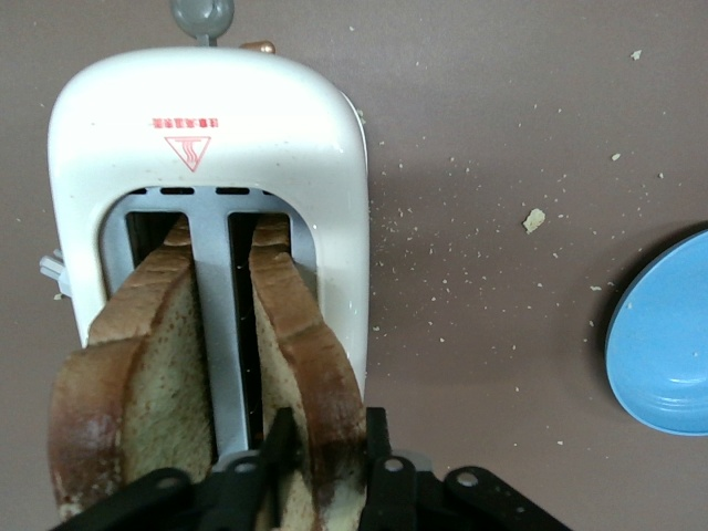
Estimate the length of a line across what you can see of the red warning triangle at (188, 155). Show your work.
Real span ≈ 1.1 cm
Edges: (188, 136), (188, 167)
Span in pixels = 167 - 136 = 31 px
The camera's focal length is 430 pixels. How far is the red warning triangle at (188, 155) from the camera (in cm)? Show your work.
Depth = focal length * real span / span in pixels = 430 * 1.1 / 31 = 15.3 cm
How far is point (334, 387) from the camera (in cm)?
13.9
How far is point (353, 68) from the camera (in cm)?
29.9
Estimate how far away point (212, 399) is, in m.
0.204
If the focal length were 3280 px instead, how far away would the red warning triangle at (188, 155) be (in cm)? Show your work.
Depth = focal length * real span / span in pixels = 3280 * 1.1 / 31 = 116.4 cm
